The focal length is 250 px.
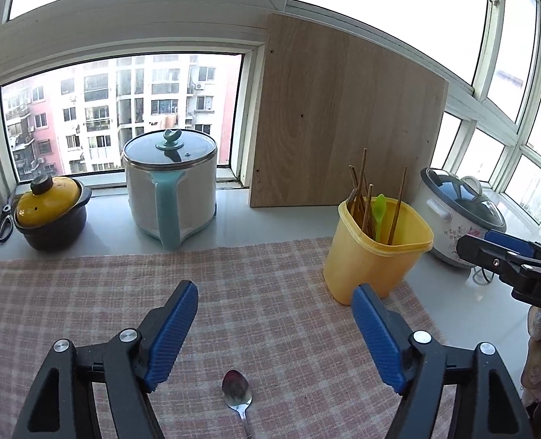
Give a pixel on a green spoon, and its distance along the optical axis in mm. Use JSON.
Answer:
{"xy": [378, 212], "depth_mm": 366}

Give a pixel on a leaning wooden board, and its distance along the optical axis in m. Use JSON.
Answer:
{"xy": [345, 122], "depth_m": 0.504}

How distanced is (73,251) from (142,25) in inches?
16.88

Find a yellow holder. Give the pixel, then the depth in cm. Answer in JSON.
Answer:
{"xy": [377, 248], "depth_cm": 28.2}

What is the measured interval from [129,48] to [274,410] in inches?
24.67

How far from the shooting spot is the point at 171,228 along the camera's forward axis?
346 millimetres

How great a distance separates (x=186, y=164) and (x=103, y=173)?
0.334 metres

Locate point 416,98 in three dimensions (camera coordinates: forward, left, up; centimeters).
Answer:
(51.8, -38.0, 31.5)

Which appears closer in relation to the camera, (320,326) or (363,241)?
(363,241)

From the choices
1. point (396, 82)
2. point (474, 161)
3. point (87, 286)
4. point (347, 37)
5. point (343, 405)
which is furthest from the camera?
point (474, 161)

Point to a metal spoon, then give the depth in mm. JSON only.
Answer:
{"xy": [239, 399], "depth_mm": 231}

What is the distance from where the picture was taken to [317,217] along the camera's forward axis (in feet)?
1.825

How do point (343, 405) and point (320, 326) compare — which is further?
point (320, 326)

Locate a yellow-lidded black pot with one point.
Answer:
[51,211]

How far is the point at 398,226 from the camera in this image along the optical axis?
39.1cm

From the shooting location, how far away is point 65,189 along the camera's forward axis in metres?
0.344

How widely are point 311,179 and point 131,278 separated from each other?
0.417 meters

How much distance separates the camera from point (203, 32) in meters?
0.354

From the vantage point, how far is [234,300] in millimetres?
350

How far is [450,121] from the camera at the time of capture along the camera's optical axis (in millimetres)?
758

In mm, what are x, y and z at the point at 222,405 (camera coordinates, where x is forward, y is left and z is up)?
(226, 55, -214)

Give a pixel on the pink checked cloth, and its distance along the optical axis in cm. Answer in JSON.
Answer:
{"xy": [88, 288], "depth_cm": 30.2}

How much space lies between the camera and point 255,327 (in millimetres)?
320
